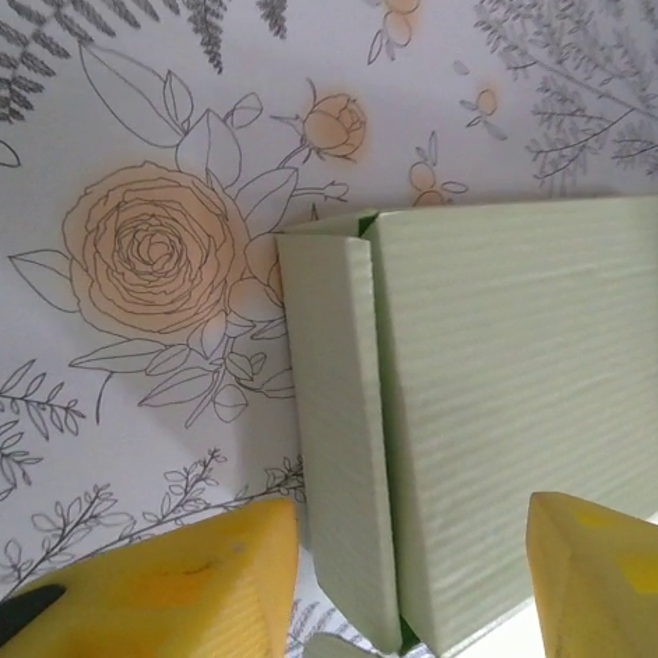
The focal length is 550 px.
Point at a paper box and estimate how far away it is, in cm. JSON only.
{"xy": [492, 354], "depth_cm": 13.0}
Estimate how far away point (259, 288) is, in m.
0.141
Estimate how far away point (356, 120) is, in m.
0.152
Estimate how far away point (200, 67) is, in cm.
12.6
